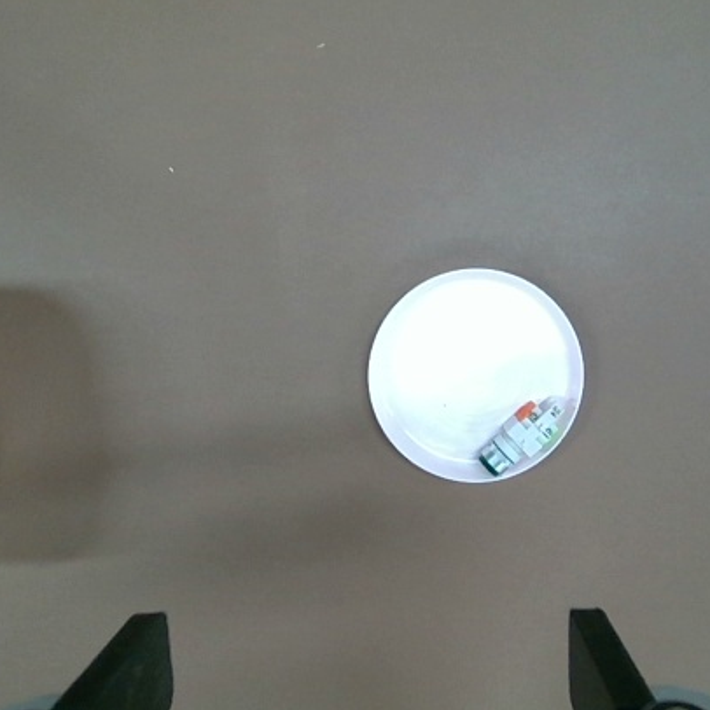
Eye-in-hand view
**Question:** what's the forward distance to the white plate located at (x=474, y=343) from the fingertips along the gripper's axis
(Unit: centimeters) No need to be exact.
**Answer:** 43

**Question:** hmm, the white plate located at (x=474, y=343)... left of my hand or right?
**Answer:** right

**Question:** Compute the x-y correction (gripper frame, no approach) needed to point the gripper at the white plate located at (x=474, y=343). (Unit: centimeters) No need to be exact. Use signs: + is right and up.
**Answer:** [7, 4]

